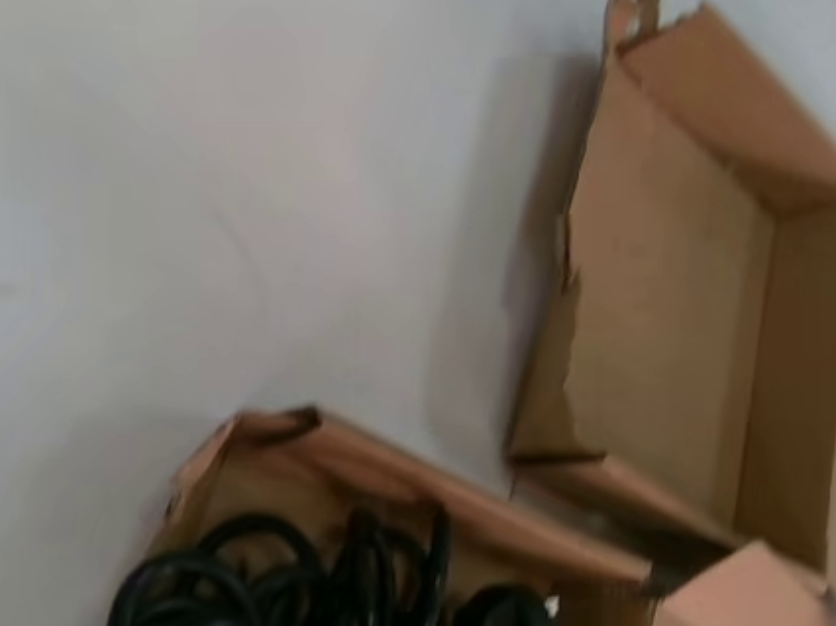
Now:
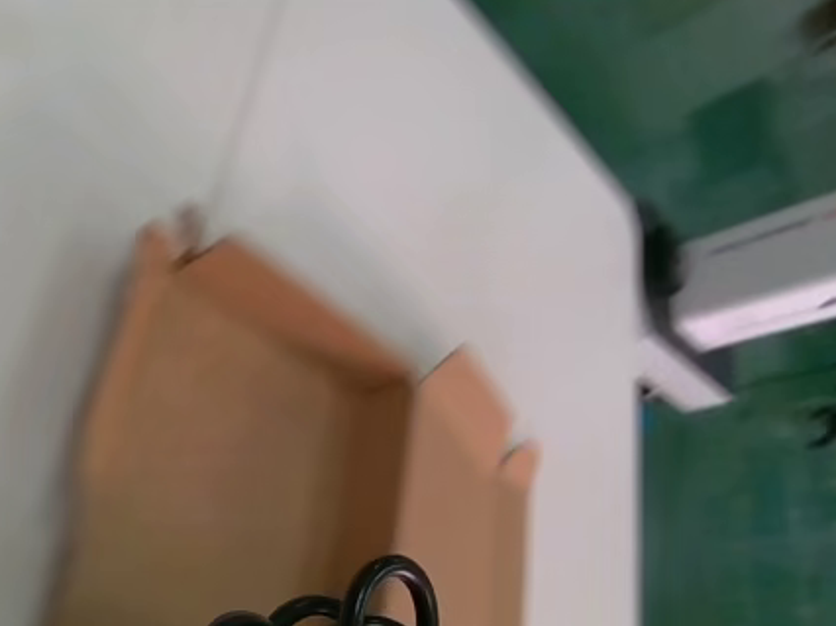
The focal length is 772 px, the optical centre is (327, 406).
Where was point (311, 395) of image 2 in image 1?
[737, 212]
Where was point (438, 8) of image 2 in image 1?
out of view
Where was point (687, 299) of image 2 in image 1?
out of view
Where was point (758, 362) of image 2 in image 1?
out of view
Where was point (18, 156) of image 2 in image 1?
out of view
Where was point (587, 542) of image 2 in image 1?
out of view
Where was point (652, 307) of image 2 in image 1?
out of view
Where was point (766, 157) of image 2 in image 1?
out of view
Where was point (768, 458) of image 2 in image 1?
out of view
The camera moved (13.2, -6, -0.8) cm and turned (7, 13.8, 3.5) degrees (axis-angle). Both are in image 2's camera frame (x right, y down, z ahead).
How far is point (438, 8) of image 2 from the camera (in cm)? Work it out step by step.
Match in image 1: out of view, so can't triangulate
Estimated depth ≈ 75.8 cm
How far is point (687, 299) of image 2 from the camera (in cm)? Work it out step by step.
Match in image 1: out of view, so can't triangulate
Estimated depth ≈ 208.3 cm
